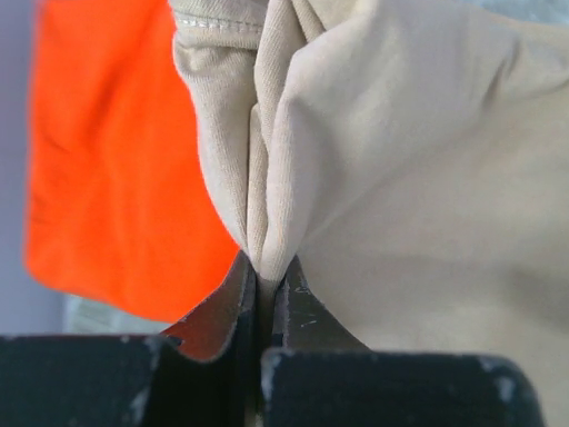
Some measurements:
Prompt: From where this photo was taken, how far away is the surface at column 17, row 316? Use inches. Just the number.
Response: 16.3

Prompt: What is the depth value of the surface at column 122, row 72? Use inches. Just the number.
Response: 10.3

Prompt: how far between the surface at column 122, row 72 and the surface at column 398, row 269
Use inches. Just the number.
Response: 8.0

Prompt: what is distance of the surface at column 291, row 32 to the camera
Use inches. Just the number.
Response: 4.7

